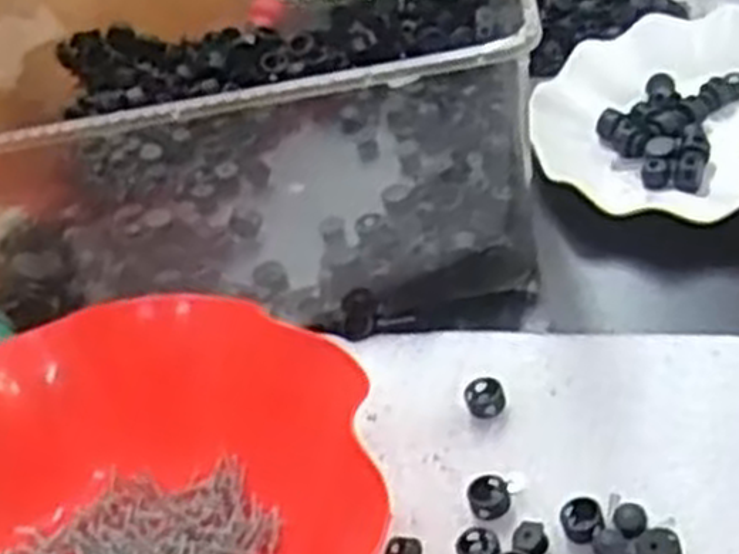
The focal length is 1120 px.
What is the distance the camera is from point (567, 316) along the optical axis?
0.545 metres

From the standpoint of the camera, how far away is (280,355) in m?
0.479

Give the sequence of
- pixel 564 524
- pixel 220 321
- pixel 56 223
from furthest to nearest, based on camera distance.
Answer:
pixel 56 223 > pixel 220 321 > pixel 564 524

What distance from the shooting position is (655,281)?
549 mm

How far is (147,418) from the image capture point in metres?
0.509

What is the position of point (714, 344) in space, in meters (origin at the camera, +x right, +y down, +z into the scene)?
(0.153, 0.029, 0.482)

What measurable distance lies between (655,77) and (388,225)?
0.598 ft

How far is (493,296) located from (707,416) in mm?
138

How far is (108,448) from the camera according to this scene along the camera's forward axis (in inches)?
20.17

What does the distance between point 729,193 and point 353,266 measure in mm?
198

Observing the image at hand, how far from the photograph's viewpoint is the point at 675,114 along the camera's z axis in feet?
1.976

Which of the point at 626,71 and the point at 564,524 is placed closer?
the point at 564,524

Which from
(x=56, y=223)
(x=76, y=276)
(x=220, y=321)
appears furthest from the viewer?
(x=56, y=223)

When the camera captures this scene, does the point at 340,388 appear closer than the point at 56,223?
Yes

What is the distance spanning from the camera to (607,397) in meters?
0.478

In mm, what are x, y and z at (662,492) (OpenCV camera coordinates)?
(117, 86, 434)

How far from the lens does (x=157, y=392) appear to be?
0.508 metres

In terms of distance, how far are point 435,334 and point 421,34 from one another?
0.245 meters

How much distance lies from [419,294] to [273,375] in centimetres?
10.6

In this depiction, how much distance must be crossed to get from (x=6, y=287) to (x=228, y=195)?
0.156m

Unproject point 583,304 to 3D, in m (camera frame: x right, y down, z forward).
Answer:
(0.106, 0.013, 0.547)

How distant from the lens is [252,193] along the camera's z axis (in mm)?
674

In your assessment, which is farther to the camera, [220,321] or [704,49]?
[704,49]
